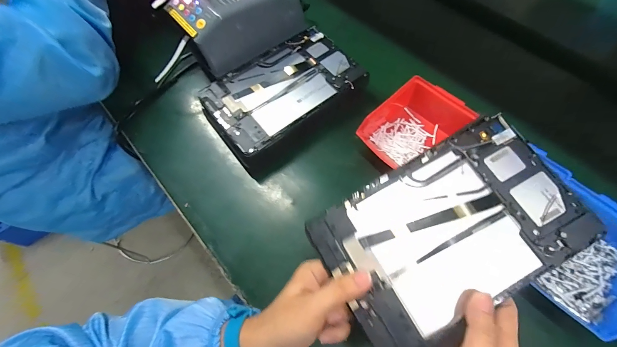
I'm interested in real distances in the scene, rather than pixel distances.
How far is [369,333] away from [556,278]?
257 mm

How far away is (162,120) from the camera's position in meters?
0.486

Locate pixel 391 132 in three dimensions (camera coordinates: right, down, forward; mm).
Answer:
(135, -66, 445)

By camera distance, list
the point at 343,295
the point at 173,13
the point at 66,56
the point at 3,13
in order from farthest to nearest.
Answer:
1. the point at 173,13
2. the point at 66,56
3. the point at 3,13
4. the point at 343,295

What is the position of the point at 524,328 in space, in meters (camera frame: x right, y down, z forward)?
(0.732, 0.524, 0.923)

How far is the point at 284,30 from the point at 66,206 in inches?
23.03

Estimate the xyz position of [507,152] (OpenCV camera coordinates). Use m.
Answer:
(0.205, -0.022, 0.281)

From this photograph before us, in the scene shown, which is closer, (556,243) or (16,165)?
(556,243)

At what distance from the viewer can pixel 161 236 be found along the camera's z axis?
1226 mm

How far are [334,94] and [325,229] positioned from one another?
23.4cm

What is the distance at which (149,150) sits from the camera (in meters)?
0.472

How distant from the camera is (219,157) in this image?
1.503 feet

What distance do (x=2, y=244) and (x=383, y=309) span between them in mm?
1543

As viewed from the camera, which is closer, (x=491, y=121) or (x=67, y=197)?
(x=491, y=121)

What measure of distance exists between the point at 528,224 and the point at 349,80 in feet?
0.975

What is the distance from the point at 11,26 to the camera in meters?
0.312

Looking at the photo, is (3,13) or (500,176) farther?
(3,13)

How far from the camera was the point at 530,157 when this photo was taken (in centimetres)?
27.4

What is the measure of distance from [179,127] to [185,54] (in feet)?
0.463

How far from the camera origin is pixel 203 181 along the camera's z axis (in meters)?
0.439

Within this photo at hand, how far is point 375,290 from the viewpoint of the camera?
259 mm

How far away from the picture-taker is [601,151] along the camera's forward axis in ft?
1.953

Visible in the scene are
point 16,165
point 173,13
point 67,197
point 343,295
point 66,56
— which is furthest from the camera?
point 67,197
